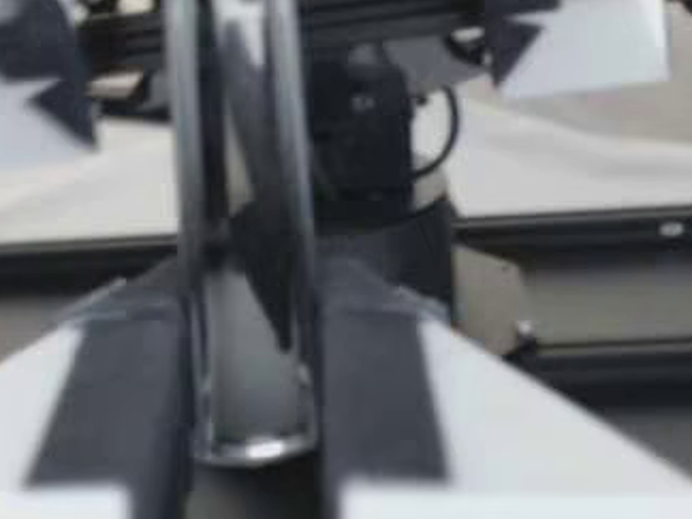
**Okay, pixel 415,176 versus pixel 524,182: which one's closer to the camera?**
Closer: pixel 415,176

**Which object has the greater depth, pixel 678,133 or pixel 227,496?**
Pixel 678,133 is further away.

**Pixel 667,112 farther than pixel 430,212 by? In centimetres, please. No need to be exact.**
Roughly 38 cm farther from the camera.

